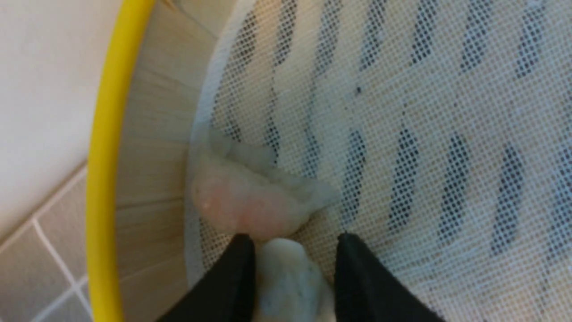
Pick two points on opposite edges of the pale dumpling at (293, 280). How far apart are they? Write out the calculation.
True size ≈ 1.9 cm
Endpoints: (257, 280), (326, 280)
Size in the image = 326 - 257 = 69 px
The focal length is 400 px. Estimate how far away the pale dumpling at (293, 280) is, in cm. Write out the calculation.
Depth = focal length · true size / size in the image = 400 · 1.9 / 69 = 11.0 cm
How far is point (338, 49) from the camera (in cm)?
11.5
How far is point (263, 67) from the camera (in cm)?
11.9
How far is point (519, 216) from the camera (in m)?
0.109
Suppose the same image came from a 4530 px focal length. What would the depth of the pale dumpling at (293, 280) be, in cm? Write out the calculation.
Depth = focal length · true size / size in the image = 4530 · 1.9 / 69 = 124.7 cm
